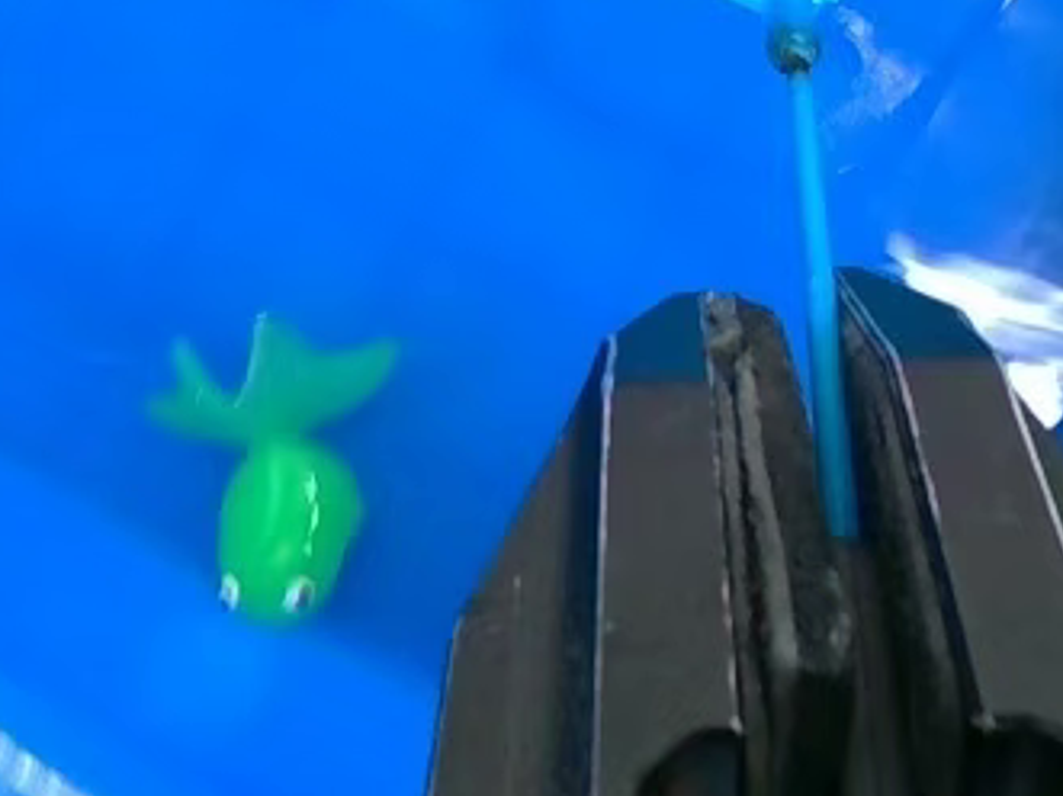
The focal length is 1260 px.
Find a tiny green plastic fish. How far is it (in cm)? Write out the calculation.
Position in the image: (293, 515)
Endpoints: (229, 605), (283, 327)
Size in the image = √((283 − 229)² + (605 − 327)²) = 283 px
Physical size ≈ 3.7 cm
Distance = focal length × physical size ÷ size in the image = 1260 × 3.7 ÷ 283 = 16.5 cm
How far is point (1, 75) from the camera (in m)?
0.199
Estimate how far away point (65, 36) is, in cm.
20.1
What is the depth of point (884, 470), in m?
0.071
